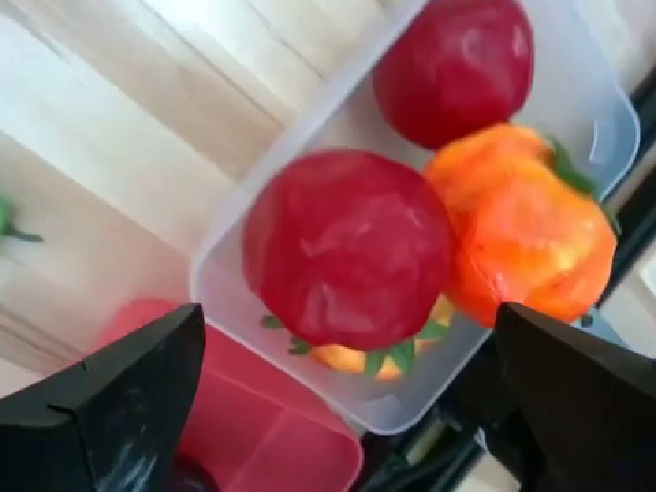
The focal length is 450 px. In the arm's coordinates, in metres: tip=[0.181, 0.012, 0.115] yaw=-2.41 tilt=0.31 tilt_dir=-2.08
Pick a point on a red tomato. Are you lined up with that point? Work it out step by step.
Red tomato: at (451, 79)
Going straight down, the gripper lands at: (323, 293)
Error right in the image: about 0.067 m
Error up in the image: about 0.065 m
Image right, in the arm's axes = (cos(yaw), sin(yaw)) = (cos(-2.41), sin(-2.41)) = (-0.744, -0.668)
Image up, in the arm's axes = (-sin(yaw), cos(yaw)) = (0.668, -0.744)
Move = error right * image right + error up * image up = 0.067 * (-0.744, -0.668) + 0.065 * (0.668, -0.744) = (-0.006, -0.093) m
New position = tip + move = (0.181, 0.012) + (-0.006, -0.093) = (0.175, -0.081) m
Length of the move = sqrt((-0.006)^2 + (-0.093)^2) = 0.093 m
Lined up (within 0.02 m)? 0.093 >= 0.02, so no
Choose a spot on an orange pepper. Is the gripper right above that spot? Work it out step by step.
Orange pepper: at (533, 241)
Going straight down, the gripper lands at: (323, 293)
Error right in the image: about 0.070 m
Error up in the image: about 0.012 m
Image right, in the arm's axes = (cos(yaw), sin(yaw)) = (cos(-2.41), sin(-2.41)) = (-0.744, -0.668)
Image up, in the arm's axes = (-sin(yaw), cos(yaw)) = (0.668, -0.744)
Move = error right * image right + error up * image up = 0.070 * (-0.744, -0.668) + 0.012 * (0.668, -0.744) = (-0.044, -0.056) m
New position = tip + move = (0.181, 0.012) + (-0.044, -0.056) = (0.137, -0.044) m
Length of the move = sqrt((-0.044)^2 + (-0.056)^2) = 0.071 m
Lined up (within 0.02 m)? 0.071 >= 0.02, so no
